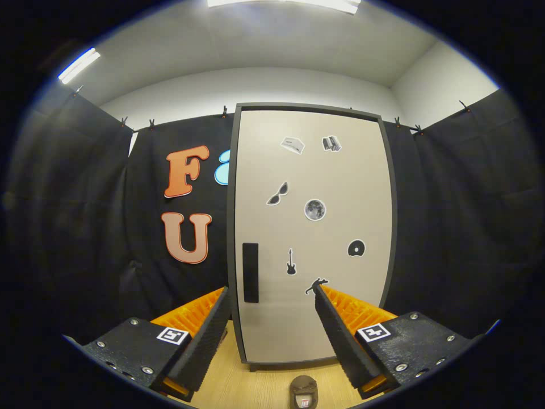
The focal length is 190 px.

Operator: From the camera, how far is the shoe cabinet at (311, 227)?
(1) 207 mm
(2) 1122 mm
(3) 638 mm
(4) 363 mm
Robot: (4) 363 mm
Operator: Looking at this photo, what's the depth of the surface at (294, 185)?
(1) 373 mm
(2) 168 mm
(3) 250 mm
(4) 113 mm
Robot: (1) 373 mm
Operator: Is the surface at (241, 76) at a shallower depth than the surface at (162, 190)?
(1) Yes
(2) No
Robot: (2) No
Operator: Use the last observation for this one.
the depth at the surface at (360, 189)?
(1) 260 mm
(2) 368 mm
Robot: (2) 368 mm
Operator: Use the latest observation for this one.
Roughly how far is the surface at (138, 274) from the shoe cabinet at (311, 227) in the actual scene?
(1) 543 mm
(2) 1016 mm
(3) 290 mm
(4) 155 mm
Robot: (2) 1016 mm
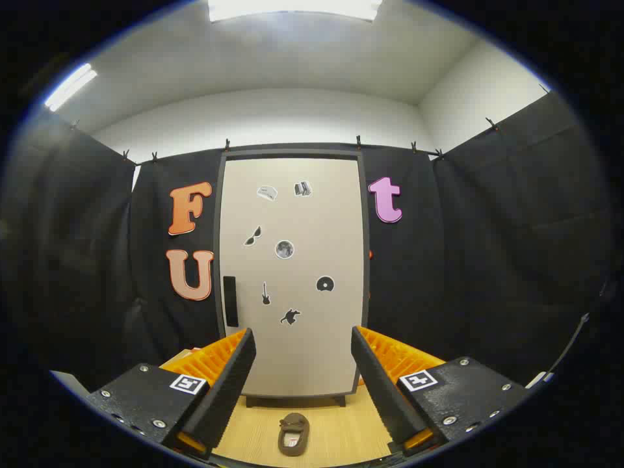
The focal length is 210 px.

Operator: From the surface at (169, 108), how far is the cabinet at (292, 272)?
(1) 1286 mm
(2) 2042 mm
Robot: (2) 2042 mm
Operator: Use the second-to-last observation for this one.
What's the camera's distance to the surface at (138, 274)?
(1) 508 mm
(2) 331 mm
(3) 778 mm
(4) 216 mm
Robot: (3) 778 mm
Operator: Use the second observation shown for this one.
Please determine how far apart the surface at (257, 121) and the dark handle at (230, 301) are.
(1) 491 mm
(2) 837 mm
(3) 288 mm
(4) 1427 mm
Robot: (4) 1427 mm
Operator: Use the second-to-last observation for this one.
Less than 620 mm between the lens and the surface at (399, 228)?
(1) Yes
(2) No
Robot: (2) No
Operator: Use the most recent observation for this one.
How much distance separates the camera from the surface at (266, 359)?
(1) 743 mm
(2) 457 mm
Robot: (2) 457 mm
